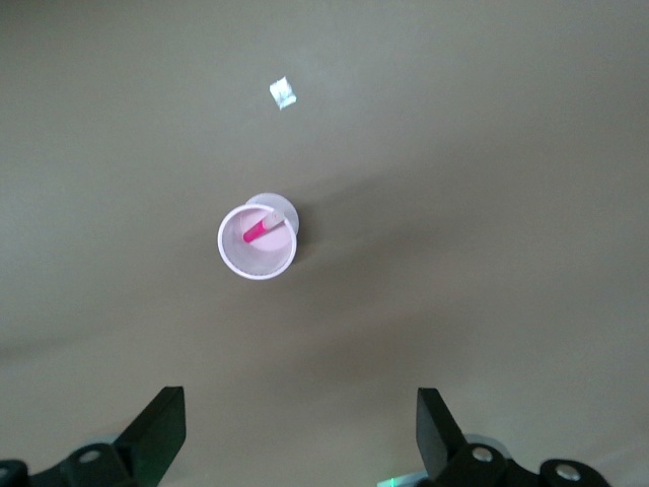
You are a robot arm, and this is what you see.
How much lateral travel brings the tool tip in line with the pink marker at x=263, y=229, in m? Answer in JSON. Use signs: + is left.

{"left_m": 0.075}

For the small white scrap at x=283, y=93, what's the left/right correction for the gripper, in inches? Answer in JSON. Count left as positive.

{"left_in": 1.8}

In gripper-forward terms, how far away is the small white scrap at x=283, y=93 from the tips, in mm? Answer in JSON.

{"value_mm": 337}

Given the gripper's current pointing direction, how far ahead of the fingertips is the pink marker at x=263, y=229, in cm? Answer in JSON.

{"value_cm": 35.7}

